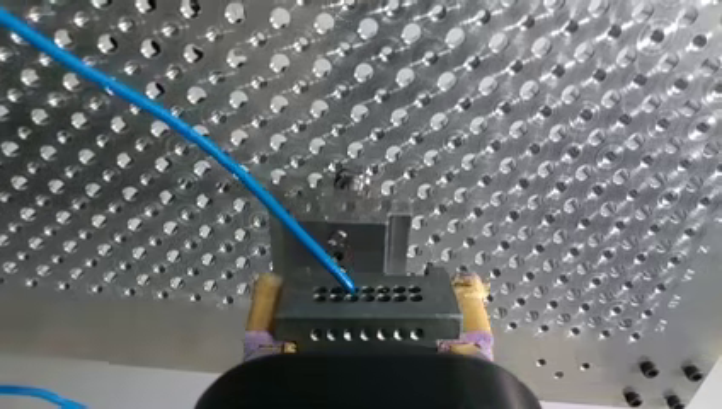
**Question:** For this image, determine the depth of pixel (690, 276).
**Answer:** approx. 12.0 in

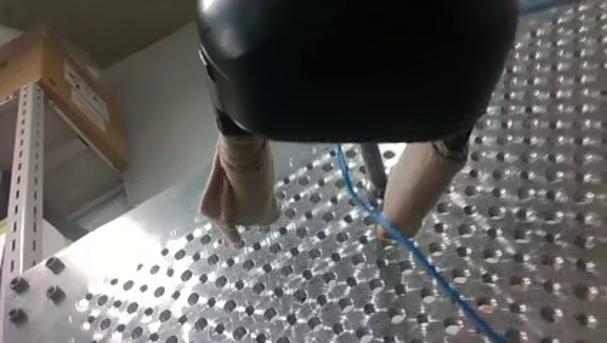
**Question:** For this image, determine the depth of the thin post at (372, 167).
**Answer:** approx. 10.7 in

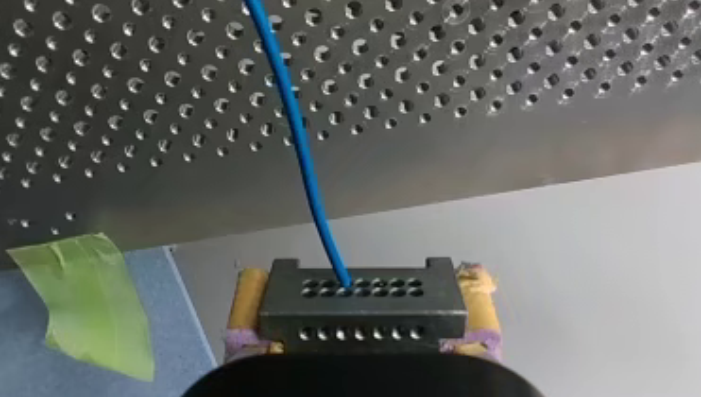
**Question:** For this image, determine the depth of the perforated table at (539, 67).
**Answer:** approx. 12.0 in

